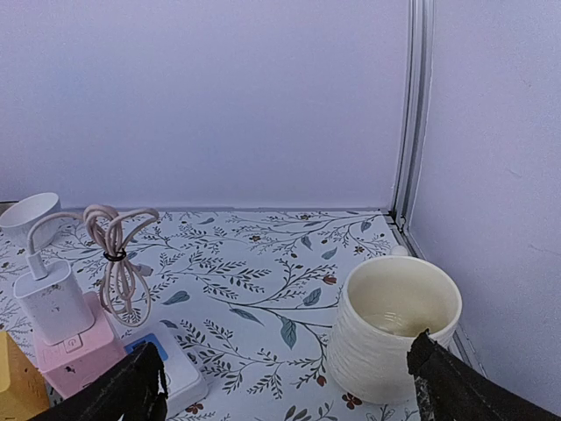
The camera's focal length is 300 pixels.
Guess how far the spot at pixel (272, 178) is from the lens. 49.9 cm
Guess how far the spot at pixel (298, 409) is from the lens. 19.7 cm
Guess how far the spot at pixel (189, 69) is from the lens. 41.6 cm
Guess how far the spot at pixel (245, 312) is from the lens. 29.2 cm
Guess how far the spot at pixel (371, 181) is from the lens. 49.7 cm
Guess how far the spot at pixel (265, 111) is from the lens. 44.8 cm
